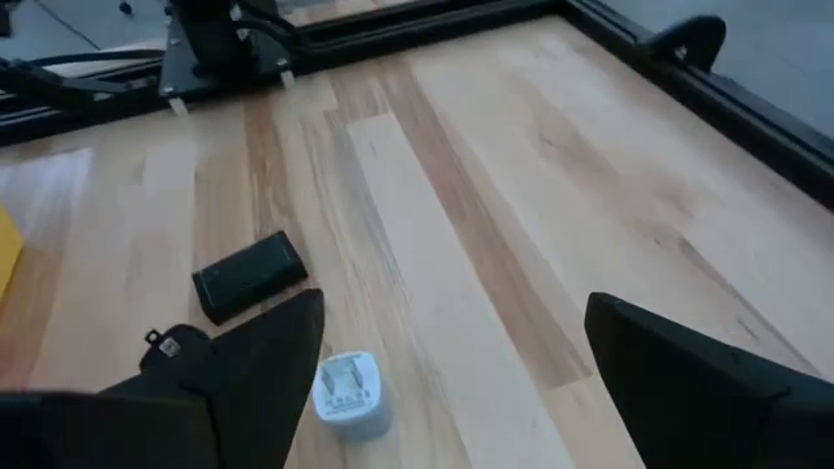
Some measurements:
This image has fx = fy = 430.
The camera sees the black block at [248, 276] at a depth of 25.5 centimeters.
From one end to the other, the black block at [248, 276] is roughly 6.1 centimeters.
